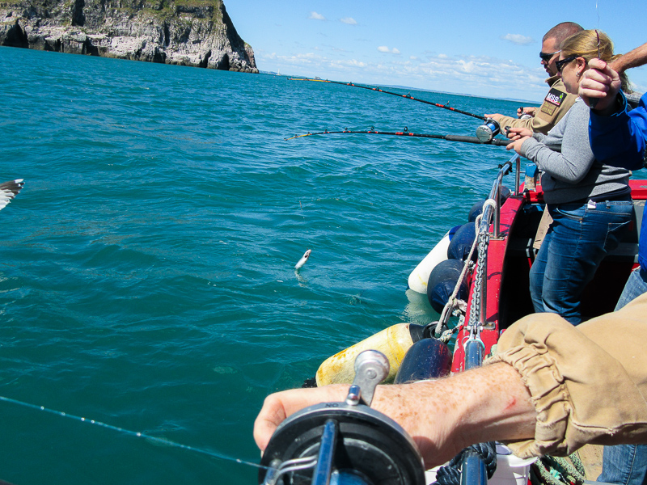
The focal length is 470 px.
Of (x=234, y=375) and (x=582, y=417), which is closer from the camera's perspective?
(x=582, y=417)

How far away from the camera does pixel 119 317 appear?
5.24 metres

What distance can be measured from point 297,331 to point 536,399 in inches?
174

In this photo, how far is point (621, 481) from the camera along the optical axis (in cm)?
210

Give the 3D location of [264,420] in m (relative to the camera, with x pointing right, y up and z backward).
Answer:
(-0.13, -0.39, -1.03)

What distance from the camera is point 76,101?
20.9m

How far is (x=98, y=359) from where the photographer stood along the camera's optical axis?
4.51 meters

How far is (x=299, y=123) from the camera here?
23.1 m

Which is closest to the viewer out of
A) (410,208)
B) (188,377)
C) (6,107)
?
(188,377)

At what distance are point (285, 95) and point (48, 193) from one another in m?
39.5

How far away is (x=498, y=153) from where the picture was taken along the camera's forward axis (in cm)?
2164

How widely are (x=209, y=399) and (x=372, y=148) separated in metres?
15.4

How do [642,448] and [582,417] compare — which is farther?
[642,448]

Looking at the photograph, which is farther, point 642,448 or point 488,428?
point 642,448

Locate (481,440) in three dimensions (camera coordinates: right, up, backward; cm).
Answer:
(39, -48, -114)

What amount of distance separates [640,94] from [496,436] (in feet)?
8.00

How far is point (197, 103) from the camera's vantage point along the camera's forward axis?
2706 cm

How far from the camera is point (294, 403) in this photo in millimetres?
1074

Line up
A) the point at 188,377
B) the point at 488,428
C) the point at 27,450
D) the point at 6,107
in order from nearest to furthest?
the point at 488,428
the point at 27,450
the point at 188,377
the point at 6,107

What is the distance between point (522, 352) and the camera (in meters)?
1.12

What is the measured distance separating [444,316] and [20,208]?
7957mm

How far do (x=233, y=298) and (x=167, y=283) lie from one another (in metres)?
0.93

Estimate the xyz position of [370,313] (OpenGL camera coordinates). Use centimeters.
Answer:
(59, -89, -589)
